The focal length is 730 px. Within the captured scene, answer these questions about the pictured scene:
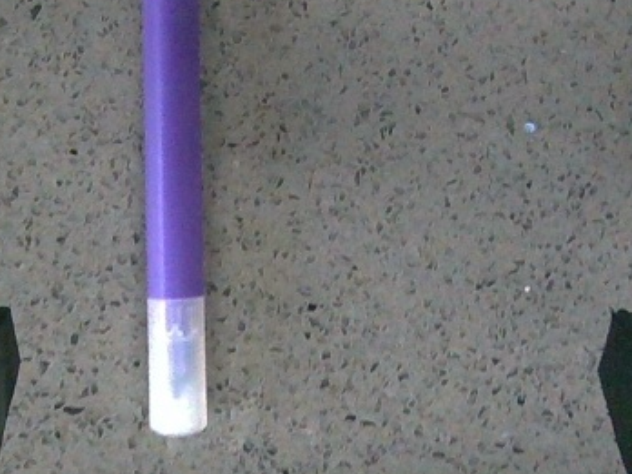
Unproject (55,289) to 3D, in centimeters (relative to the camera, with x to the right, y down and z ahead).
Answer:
(-7.1, 1.5, 19.3)

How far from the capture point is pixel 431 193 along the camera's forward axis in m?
0.211

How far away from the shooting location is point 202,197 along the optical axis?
0.201 metres

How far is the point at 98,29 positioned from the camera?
19.7cm

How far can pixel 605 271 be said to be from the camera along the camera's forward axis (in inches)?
8.61

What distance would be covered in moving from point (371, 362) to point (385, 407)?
0.51 inches

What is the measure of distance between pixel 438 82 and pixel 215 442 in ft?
0.391

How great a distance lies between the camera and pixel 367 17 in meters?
0.210

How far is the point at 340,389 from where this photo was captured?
0.673 feet

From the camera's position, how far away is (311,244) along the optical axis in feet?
0.674

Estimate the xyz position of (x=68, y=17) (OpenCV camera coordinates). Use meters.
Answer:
(-0.070, -0.062, 0.196)

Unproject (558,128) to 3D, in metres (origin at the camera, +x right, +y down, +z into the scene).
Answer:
(0.070, -0.032, 0.218)

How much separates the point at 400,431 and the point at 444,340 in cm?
2.8

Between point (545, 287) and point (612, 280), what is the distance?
2.0 centimetres

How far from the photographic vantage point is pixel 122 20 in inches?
7.80

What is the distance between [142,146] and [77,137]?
0.018 m

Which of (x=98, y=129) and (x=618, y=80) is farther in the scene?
(x=618, y=80)

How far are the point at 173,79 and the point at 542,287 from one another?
0.119 metres

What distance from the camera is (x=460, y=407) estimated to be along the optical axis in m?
0.210

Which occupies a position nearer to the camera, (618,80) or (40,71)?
(40,71)

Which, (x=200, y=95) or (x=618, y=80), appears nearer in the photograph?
(x=200, y=95)
